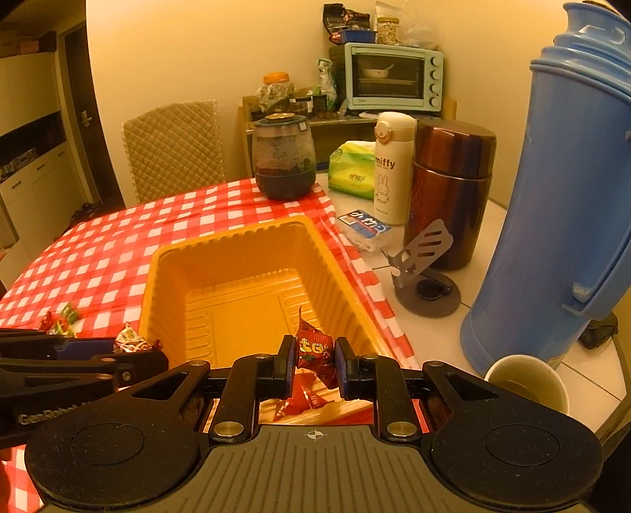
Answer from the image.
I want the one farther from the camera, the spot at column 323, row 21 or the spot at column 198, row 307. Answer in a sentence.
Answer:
I think the spot at column 323, row 21.
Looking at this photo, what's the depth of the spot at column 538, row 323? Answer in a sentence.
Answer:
The depth is 190 millimetres.
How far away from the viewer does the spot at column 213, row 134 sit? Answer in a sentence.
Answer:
It's about 1067 millimetres away.
